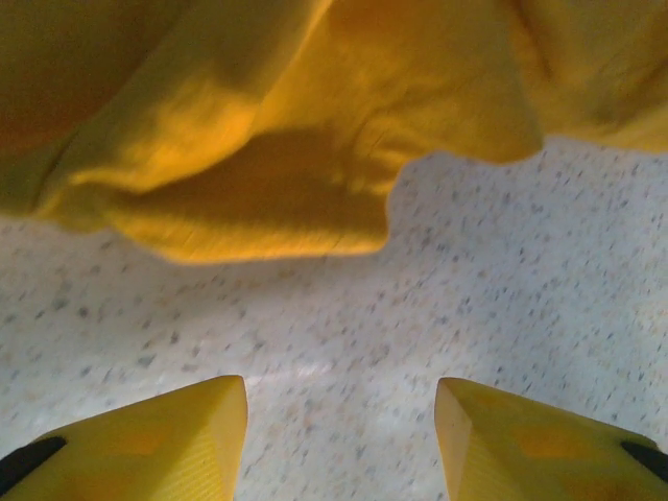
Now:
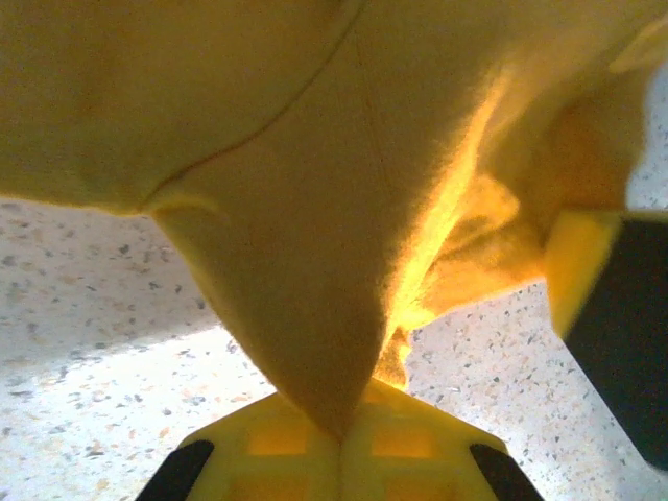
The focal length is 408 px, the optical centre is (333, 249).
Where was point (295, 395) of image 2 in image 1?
on the gripper
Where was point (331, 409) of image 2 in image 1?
on the gripper
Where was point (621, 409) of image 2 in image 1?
moved
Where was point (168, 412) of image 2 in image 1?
out of view
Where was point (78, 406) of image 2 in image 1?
out of view
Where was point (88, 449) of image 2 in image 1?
out of view
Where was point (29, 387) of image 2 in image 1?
out of view
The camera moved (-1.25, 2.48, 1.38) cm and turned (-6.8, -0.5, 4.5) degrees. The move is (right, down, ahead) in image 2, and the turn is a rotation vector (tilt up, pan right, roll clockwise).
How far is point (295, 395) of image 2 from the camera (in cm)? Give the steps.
Match in image 1: it moves with the camera, so can't triangulate
Estimated depth: about 8.0 cm
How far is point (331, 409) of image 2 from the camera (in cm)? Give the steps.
Match in image 1: it moves with the camera, so can't triangulate
Estimated depth: about 7.4 cm
